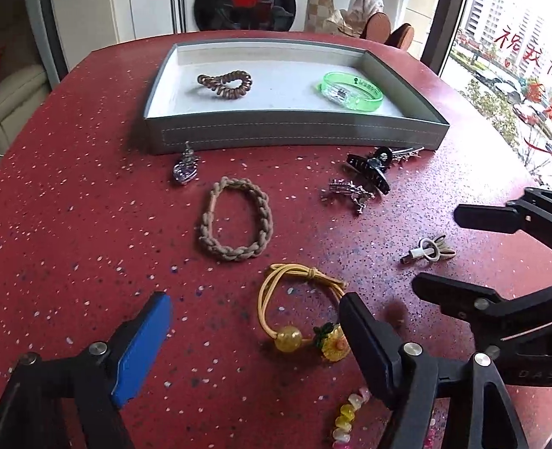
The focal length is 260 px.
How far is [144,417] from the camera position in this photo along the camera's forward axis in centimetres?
9.4

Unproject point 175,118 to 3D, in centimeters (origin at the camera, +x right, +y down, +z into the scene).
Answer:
(-7.2, -7.8, 17.1)

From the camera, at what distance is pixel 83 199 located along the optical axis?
0.541ft

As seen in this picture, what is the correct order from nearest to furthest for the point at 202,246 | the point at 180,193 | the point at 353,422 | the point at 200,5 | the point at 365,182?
the point at 353,422
the point at 202,246
the point at 180,193
the point at 365,182
the point at 200,5

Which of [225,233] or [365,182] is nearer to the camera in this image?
[225,233]

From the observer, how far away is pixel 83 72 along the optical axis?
31.5 cm

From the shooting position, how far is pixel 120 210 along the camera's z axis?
0.163 metres

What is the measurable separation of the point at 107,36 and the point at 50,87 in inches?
15.24

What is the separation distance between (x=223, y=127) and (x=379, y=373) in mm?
184

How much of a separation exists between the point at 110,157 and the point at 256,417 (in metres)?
0.224

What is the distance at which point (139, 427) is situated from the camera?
90mm

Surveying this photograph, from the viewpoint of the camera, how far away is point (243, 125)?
18.9 centimetres

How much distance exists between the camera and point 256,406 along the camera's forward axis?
0.108 m

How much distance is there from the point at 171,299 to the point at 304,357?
7.9 cm

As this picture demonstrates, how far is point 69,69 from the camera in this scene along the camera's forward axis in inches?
28.04

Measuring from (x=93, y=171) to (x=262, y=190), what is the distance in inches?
5.77

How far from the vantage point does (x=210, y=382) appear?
112 mm

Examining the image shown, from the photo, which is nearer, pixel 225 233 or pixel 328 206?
pixel 225 233

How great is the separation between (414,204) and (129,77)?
0.384m

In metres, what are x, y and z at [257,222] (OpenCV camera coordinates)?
(-0.012, -0.001, 0.169)

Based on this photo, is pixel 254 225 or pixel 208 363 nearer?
pixel 208 363

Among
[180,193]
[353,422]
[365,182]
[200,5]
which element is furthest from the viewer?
[200,5]

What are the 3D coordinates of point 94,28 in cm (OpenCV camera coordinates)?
(-68.5, -77.0, 62.2)
